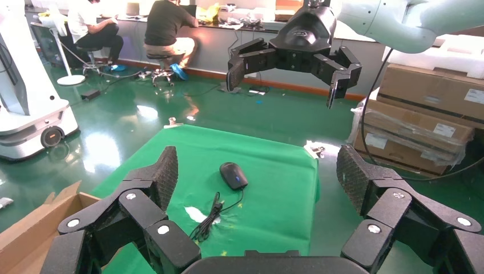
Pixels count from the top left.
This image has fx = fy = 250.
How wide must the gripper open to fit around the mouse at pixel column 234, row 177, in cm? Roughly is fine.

6 cm.

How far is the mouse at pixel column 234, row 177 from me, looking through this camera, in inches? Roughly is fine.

28 in.

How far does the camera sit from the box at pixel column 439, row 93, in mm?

1595 mm.

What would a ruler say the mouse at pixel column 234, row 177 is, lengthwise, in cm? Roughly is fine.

9 cm.

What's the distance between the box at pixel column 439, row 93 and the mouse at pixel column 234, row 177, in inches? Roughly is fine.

64 in.

